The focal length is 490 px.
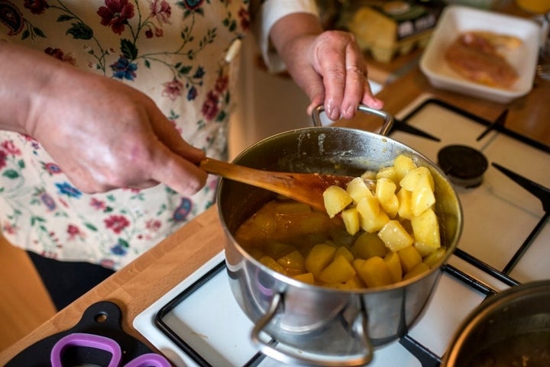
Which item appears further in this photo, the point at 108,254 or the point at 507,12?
the point at 507,12

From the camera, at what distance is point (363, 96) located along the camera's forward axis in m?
0.69

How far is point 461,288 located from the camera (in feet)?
2.07

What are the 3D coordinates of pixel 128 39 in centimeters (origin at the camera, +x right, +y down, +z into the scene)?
(-20, -20, 69)

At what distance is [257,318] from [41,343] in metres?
0.24

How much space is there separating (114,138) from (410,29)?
983mm

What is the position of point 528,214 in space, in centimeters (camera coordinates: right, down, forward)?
(39, 5, 76)

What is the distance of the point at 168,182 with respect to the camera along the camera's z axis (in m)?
0.45

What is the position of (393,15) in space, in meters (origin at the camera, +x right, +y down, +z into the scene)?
(0.30, -0.42, 1.22)

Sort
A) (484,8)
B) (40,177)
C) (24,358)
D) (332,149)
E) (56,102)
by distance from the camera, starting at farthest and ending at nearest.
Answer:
(484,8) > (40,177) > (332,149) > (24,358) > (56,102)

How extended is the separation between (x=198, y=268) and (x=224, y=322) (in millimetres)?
91

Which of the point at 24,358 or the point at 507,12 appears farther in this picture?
the point at 507,12

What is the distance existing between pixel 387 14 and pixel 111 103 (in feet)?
3.21

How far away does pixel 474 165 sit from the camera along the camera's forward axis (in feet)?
2.65

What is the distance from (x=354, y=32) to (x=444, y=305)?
0.85 metres

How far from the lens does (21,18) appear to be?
1.99 ft

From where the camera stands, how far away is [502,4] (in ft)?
4.65

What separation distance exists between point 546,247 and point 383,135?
0.31 m

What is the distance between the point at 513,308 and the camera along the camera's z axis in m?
0.50

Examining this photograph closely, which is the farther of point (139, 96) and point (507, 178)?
point (507, 178)

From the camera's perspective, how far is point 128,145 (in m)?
0.42

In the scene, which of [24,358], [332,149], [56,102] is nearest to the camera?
[56,102]

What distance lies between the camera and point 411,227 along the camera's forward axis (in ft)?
1.93
